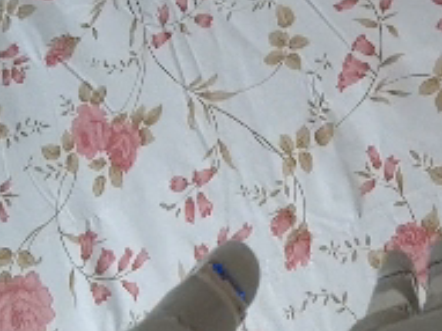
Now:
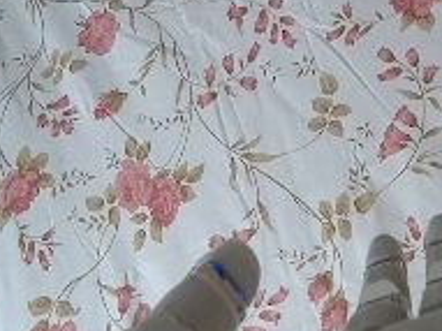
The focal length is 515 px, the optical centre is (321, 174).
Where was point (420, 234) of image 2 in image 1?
[380, 165]
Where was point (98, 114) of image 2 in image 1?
[49, 60]
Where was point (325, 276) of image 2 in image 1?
[287, 210]
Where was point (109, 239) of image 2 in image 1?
[68, 187]
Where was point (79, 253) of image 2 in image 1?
[38, 202]
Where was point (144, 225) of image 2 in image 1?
[103, 171]
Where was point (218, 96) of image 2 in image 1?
[173, 35]
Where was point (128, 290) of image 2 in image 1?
[90, 236]
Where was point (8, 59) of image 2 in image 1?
out of view
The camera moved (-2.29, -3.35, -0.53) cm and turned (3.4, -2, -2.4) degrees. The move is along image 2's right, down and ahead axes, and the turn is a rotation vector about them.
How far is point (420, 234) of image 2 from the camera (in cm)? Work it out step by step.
In image 1: (380, 165)
Lens distortion: small, but non-square pixels can throw off triangulation
Estimated depth ~ 51.9 cm
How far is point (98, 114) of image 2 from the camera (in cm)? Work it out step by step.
In image 1: (49, 60)
Lens distortion: small, but non-square pixels can throw off triangulation
Estimated depth ~ 65.6 cm
